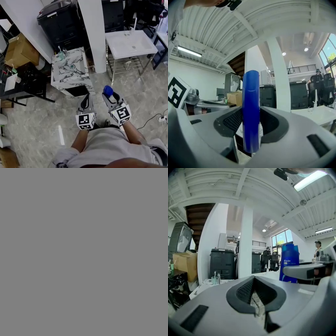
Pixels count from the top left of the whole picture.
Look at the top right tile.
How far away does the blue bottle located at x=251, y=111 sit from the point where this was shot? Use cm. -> approx. 8.2 cm
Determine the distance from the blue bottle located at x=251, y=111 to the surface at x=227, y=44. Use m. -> approx. 2.303 m
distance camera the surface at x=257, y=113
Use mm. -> approx. 85 mm
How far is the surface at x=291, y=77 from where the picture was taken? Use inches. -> approx. 191.1 in
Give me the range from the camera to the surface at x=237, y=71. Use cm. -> approx. 282.6 cm
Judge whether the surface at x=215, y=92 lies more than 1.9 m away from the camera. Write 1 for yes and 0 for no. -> 1
